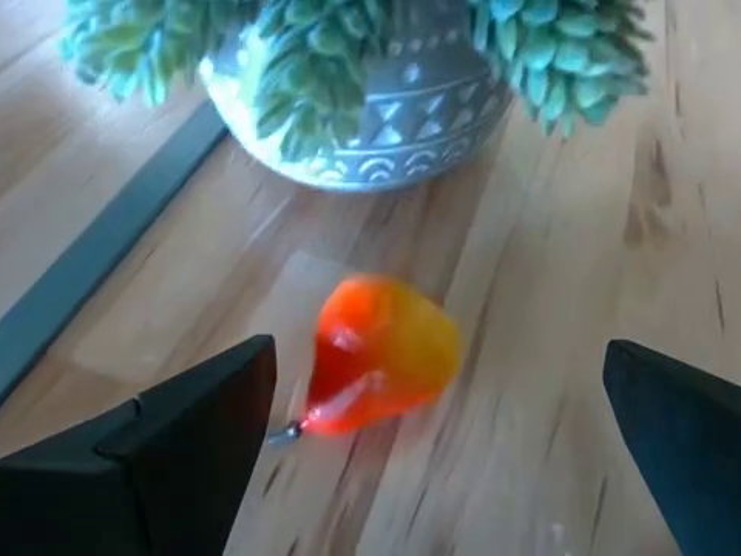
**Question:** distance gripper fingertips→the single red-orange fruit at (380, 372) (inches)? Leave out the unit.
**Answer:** 0.8

